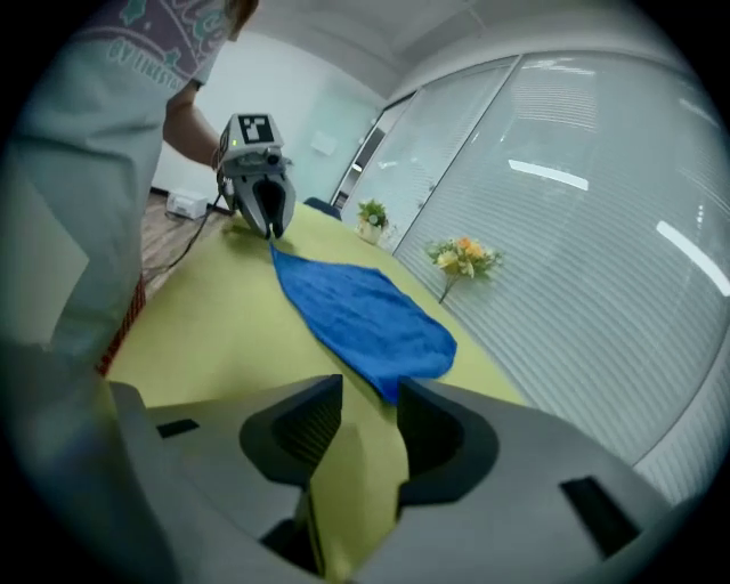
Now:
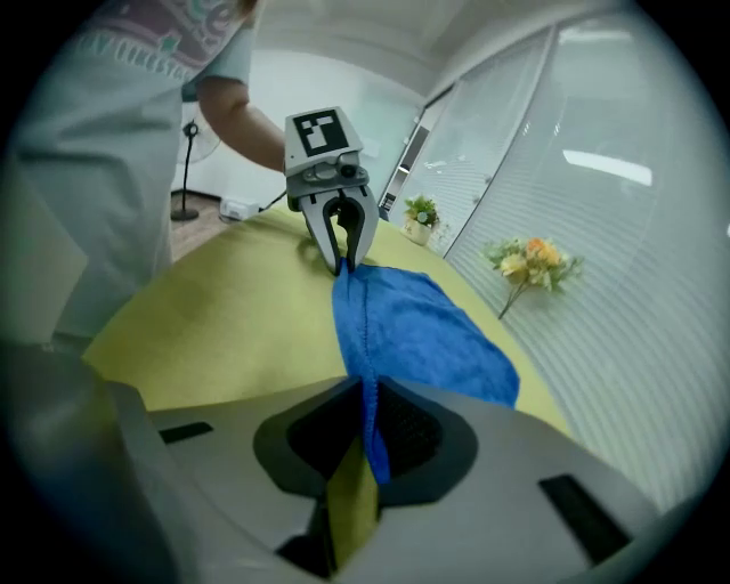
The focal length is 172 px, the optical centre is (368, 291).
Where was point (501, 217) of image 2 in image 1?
[441, 219]
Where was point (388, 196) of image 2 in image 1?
[340, 194]
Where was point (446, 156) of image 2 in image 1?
[399, 158]
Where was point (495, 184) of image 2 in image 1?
[441, 186]
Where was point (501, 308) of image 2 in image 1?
[441, 294]
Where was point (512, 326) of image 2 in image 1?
[451, 307]
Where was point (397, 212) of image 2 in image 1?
[350, 212]
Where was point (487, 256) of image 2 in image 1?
[427, 252]
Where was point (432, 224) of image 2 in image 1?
[382, 225]
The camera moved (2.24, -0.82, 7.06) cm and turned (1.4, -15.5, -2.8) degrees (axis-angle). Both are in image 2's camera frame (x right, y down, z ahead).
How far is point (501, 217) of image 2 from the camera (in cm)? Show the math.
Match in image 1: (441, 219)
Lens distortion: too large to triangulate
Estimated depth ~ 46.6 cm
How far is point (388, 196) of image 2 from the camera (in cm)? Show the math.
Match in image 1: (340, 194)
Lens distortion: too large to triangulate
Estimated depth ~ 230.2 cm
